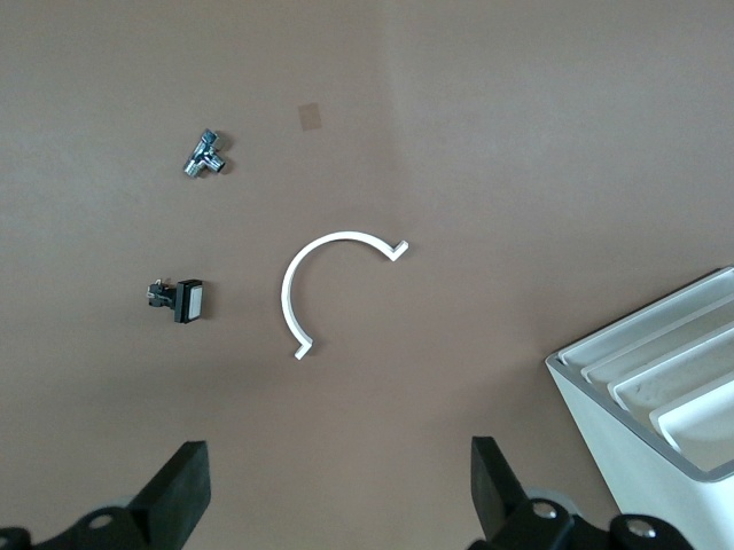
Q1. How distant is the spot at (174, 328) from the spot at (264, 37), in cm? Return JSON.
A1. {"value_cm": 37.1}

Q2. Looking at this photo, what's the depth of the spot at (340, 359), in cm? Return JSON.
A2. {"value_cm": 57.8}

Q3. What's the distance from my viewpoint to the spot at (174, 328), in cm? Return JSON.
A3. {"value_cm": 56.6}

